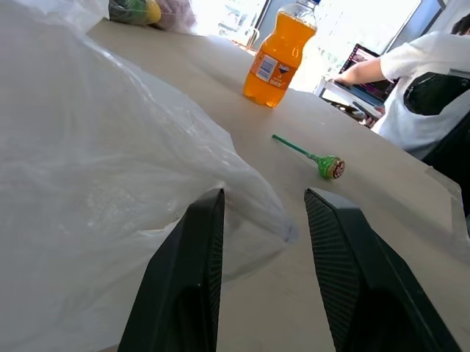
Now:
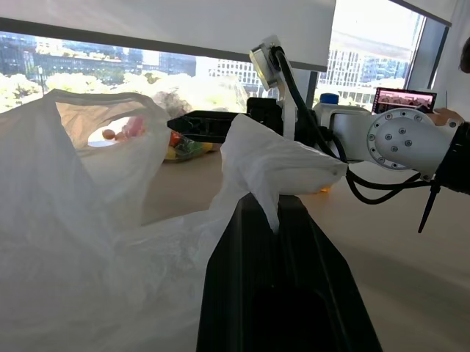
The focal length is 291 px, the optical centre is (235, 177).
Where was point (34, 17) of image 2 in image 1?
out of view
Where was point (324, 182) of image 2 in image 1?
moved
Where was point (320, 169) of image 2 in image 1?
moved
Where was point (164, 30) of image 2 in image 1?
out of view
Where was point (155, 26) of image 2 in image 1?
out of view
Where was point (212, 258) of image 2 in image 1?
on the gripper
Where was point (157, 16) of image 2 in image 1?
out of view
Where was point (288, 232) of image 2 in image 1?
on the gripper
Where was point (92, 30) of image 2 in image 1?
out of view
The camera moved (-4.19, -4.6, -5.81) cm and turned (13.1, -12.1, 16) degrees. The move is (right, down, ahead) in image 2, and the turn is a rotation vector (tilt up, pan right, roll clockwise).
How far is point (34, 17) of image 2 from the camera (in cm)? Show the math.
Match in image 1: out of view, so can't triangulate
Estimated depth ≈ 61.9 cm
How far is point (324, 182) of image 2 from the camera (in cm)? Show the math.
Match in image 1: it moved, so can't triangulate
Estimated depth ≈ 9.6 cm
